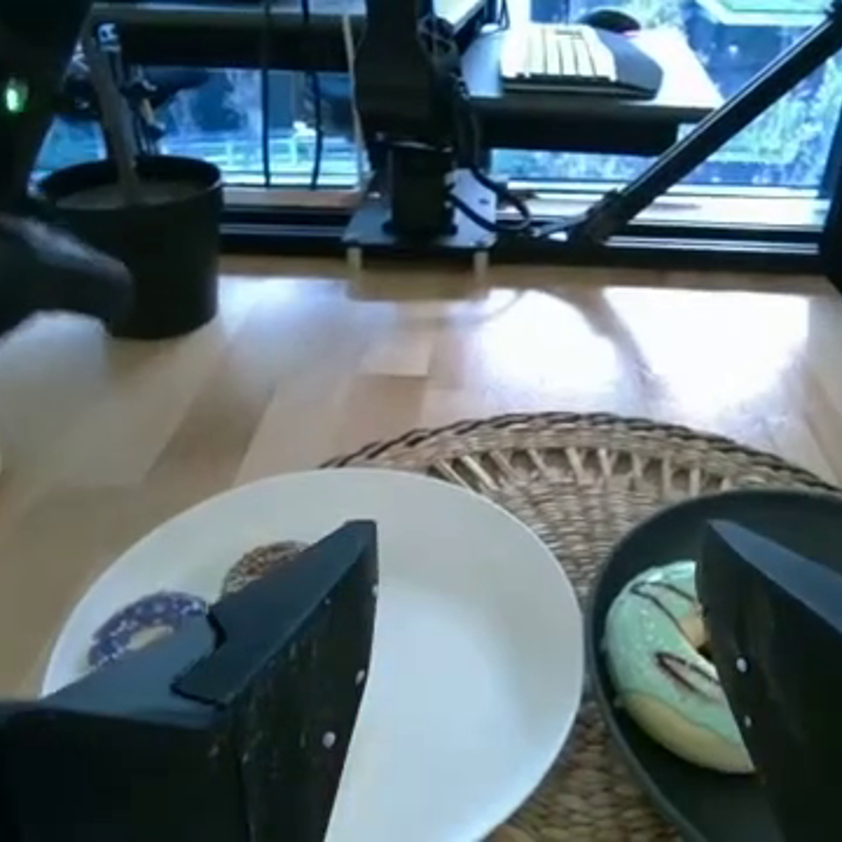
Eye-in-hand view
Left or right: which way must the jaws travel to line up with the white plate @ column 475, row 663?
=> left
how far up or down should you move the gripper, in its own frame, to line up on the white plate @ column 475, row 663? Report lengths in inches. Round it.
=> down: 5 inches
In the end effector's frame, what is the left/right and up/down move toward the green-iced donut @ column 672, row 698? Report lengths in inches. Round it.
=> right: 2 inches, down: 4 inches
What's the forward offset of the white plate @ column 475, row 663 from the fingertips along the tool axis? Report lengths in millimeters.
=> 137 millimeters
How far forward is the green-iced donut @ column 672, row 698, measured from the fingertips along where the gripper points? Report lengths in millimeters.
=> 97 millimeters
